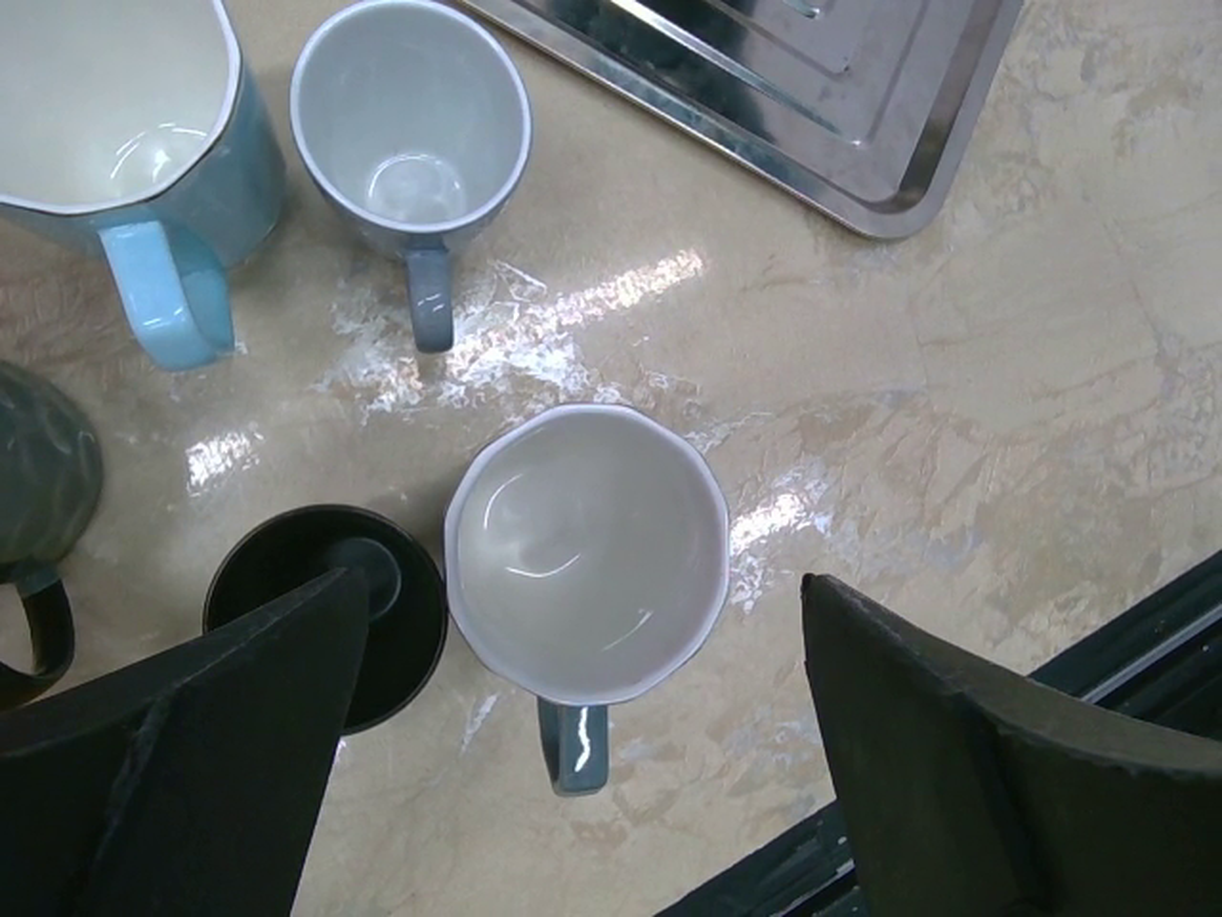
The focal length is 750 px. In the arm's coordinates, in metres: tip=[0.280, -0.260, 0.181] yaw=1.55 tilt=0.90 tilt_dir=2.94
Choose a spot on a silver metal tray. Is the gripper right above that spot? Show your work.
Silver metal tray: at (846, 100)
Where the gripper would land: (509, 537)
Offset right in the picture ~ 0.155 m
Offset up in the picture ~ 0.203 m
Picture right, in the arm's axes = (cos(yaw), sin(yaw)) = (cos(1.55), sin(1.55)) = (0.021, 1.000)
Picture up, in the arm's axes = (-sin(yaw), cos(yaw)) = (-1.000, 0.021)
Move = offset right * picture right + offset up * picture up = 0.155 * (0.021, 1.000) + 0.203 * (-1.000, 0.021) = (-0.200, 0.159) m
Target = tip + move = (0.280, -0.260) + (-0.200, 0.159) = (0.080, -0.101) m
Distance to move = sqrt((-0.200)**2 + 0.159**2) = 0.256 m
Lined up (within 0.02 m)? 0.256 >= 0.02, so no
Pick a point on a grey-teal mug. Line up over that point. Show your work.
Grey-teal mug: at (48, 453)
Where the gripper would land: (509, 537)
Offset right in the picture ~ -0.148 m
Offset up in the picture ~ 0.031 m
Picture right, in the arm's axes = (cos(yaw), sin(yaw)) = (cos(1.55), sin(1.55)) = (0.021, 1.000)
Picture up, in the arm's axes = (-sin(yaw), cos(yaw)) = (-1.000, 0.021)
Move = offset right * picture right + offset up * picture up = -0.148 * (0.021, 1.000) + 0.031 * (-1.000, 0.021) = (-0.034, -0.147) m
Target = tip + move = (0.280, -0.260) + (-0.034, -0.147) = (0.246, -0.407) m
Distance to move = sqrt((-0.034)**2 + (-0.147)**2) = 0.151 m
Lined up before the move (within 0.02 m)? 0.151 >= 0.02, so no
